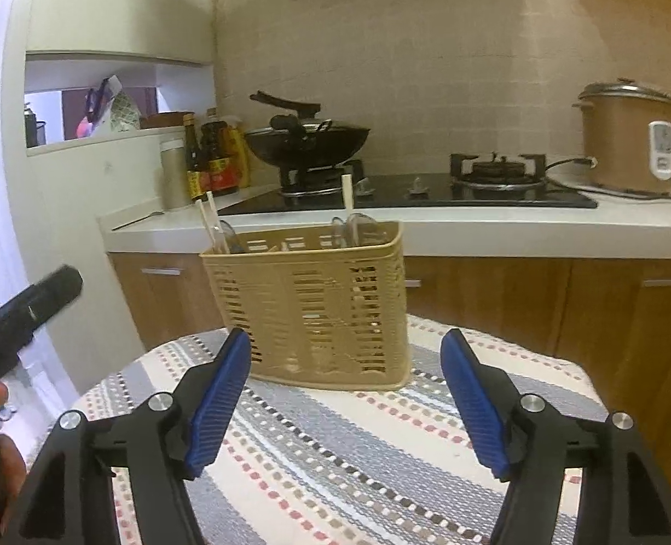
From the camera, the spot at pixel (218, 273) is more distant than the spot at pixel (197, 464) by 23.8 cm.
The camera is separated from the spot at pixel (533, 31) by 66.7 cm.
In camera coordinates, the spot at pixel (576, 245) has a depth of 37.0 cm.
